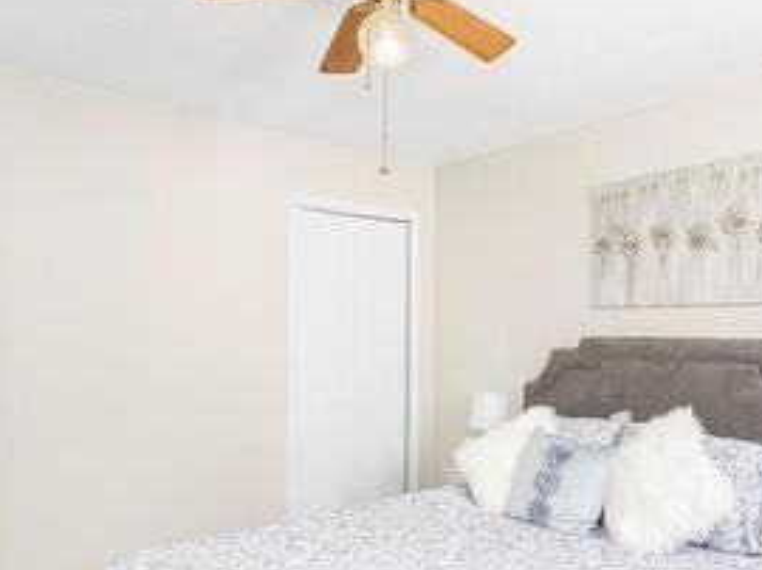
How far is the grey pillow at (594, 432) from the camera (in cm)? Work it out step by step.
Edge pixels: (556, 430), (632, 425)
True size ≈ 30.6 cm
Size in the image = √((632 - 556)² + (430 - 425)²) = 76 px
Focal length ≈ 670 px
Distance = focal length × true size / size in the image = 670 × 30.6 / 76 = 269.8 cm
